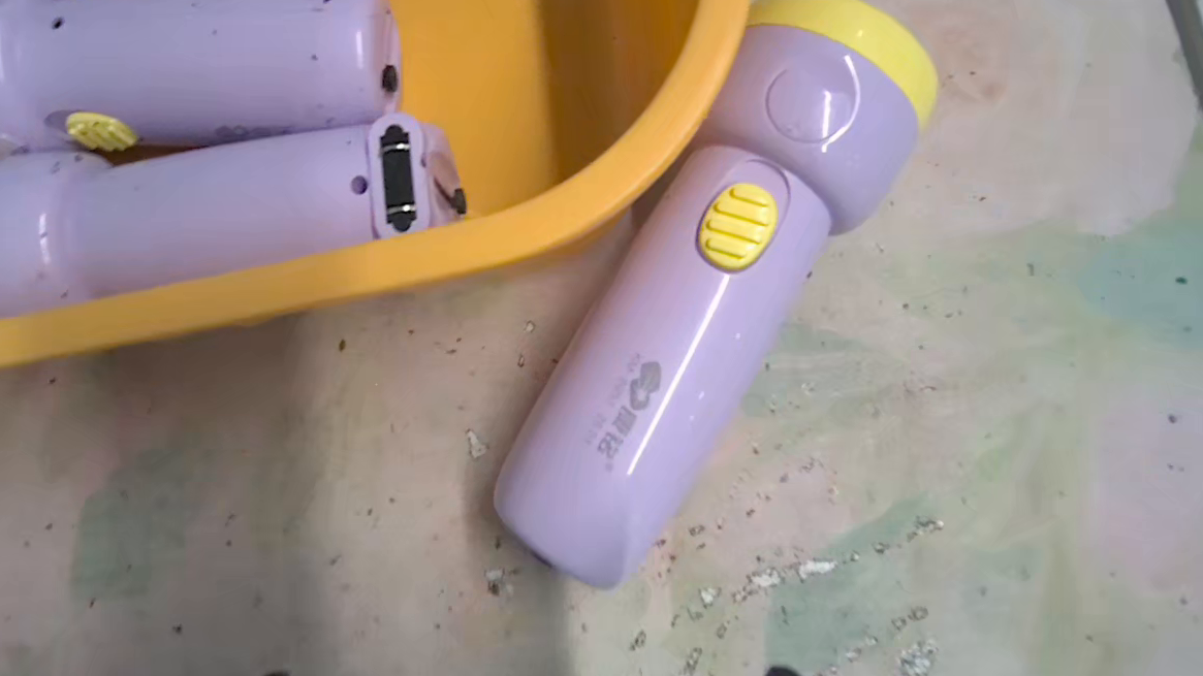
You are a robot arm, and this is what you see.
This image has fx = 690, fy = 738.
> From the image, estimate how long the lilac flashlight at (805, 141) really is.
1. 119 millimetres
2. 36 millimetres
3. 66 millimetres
1. 119 millimetres
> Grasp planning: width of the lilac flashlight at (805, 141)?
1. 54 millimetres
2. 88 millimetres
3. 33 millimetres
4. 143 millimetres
3. 33 millimetres
